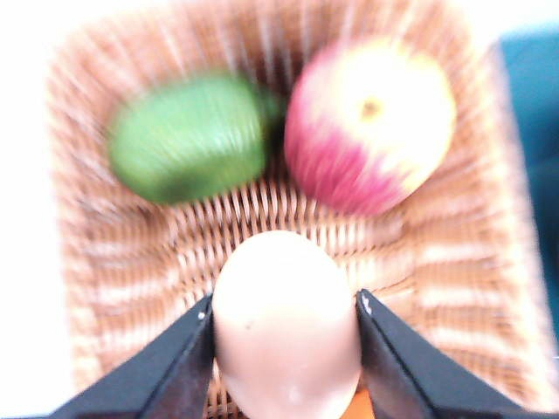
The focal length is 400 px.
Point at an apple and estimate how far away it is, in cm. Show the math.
Pixel: (371, 111)
Opposite edges: (293, 88), (439, 161)
Apparent span = √((439 − 293)² + (161 − 88)²) = 163 px
Real span ≈ 6.9 cm
Distance from the camera = focal length × real span / apparent span = 400 × 6.9 / 163 = 16.9 cm
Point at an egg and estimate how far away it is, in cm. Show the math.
Pixel: (288, 345)
Opposite edges: (214, 325), (357, 325)
Apparent span = 357 − 214 = 143 px
Real span ≈ 4.0 cm
Distance from the camera = focal length × real span / apparent span = 400 × 4.0 / 143 = 11.2 cm
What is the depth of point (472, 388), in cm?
7.5
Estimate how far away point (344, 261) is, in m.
0.221
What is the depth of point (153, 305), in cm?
20.0
